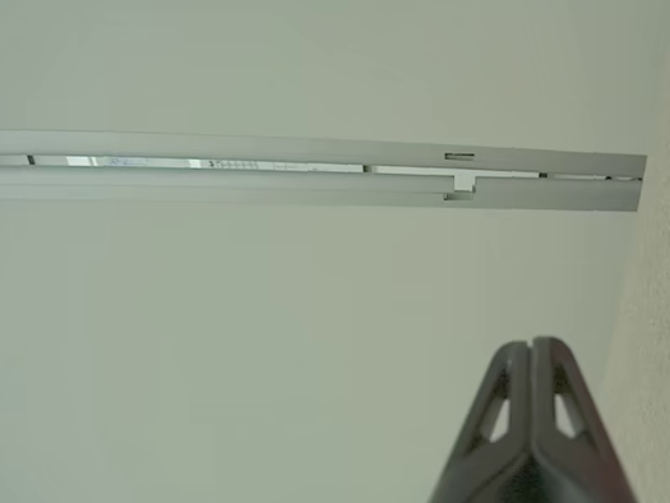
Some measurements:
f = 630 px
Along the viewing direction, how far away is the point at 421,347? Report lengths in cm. About 84.6 centimetres
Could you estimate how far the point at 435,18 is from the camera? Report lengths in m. About 0.660 metres
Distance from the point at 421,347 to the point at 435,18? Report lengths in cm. About 41.1 centimetres
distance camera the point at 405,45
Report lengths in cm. About 67.7 centimetres
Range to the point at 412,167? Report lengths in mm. About 734 millimetres
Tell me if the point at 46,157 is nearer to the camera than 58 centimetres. No
